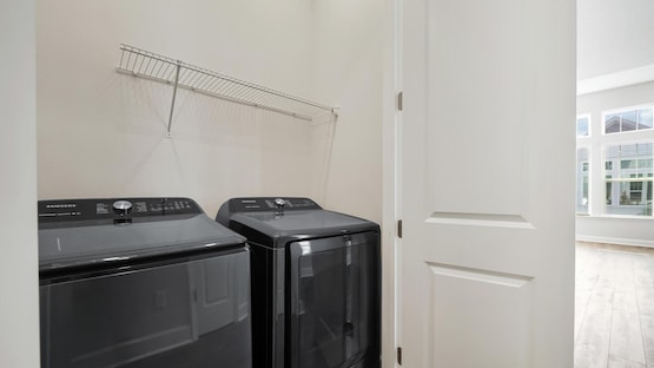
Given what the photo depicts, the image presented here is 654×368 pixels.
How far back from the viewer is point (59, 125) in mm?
1320

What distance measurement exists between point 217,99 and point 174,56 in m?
0.30

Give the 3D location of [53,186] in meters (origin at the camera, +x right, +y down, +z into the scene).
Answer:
(-1.17, 0.01, 1.30)

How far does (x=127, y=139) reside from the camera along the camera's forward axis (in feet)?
4.87

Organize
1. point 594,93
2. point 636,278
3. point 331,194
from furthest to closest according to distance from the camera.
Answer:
1. point 594,93
2. point 636,278
3. point 331,194

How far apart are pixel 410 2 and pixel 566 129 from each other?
0.91 meters

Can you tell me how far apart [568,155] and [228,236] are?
1.25 meters

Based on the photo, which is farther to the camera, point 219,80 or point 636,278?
point 636,278

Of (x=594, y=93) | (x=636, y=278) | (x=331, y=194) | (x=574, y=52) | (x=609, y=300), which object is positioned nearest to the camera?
(x=574, y=52)

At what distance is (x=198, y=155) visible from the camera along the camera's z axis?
170cm

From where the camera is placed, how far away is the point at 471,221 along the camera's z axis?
3.89 feet

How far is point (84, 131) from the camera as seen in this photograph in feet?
4.51

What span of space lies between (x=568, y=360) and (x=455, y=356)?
1.33 feet

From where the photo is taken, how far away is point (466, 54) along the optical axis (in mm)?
1209

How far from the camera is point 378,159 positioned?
1749mm

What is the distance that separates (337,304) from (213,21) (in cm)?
174

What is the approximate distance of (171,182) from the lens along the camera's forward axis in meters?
1.60

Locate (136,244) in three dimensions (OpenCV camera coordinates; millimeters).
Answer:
(-572, 184, 896)

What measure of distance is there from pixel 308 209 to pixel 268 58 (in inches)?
42.2

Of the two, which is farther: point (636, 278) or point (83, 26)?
point (636, 278)

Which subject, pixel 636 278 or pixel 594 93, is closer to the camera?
pixel 636 278

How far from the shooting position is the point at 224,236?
1.05 metres

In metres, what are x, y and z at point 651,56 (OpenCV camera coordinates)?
(4.85, -1.91, 4.10)
